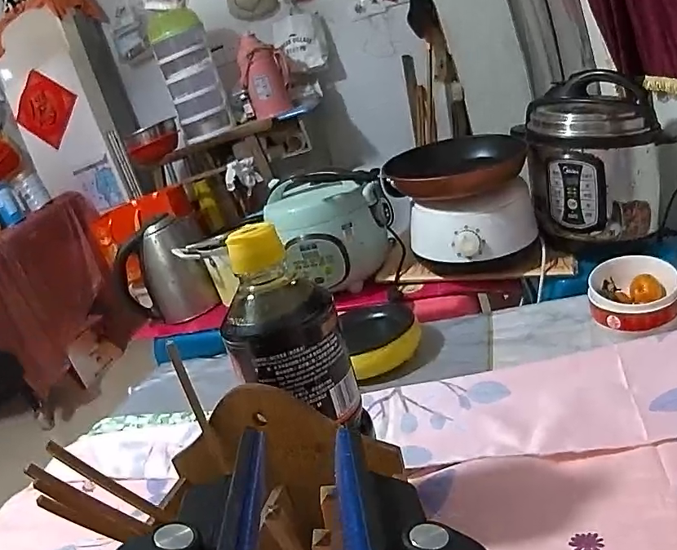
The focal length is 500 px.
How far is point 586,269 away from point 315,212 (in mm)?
470

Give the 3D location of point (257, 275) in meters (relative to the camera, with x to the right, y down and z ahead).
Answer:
(-0.049, 0.000, 0.301)

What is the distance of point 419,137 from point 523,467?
6.735 feet

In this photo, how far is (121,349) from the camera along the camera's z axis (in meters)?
2.151

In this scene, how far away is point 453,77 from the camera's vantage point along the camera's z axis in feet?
6.782

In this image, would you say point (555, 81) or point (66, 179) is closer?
point (555, 81)

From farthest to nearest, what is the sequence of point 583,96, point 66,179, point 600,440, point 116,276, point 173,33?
point 66,179 > point 173,33 > point 116,276 > point 583,96 > point 600,440

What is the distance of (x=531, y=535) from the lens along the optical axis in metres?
0.318

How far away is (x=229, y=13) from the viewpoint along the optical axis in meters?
2.139

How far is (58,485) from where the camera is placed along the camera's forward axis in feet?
0.686

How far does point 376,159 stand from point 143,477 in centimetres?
208.4

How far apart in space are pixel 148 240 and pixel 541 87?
1.732m

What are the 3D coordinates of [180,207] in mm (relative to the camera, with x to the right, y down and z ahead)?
(-645, -284, 1989)

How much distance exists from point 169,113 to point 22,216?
1014mm

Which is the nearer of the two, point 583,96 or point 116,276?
point 583,96

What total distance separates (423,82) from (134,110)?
1.485 metres

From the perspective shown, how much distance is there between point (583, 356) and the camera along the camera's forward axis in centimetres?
48.9

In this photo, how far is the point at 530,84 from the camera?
1933 mm

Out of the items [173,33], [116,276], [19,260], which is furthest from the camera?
[173,33]

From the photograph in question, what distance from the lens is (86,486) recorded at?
1.752 feet

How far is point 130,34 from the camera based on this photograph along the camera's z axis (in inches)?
87.35

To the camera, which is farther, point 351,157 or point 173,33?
point 351,157

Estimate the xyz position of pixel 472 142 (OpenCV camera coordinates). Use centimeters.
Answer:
(25.6, -25.3, 91.0)
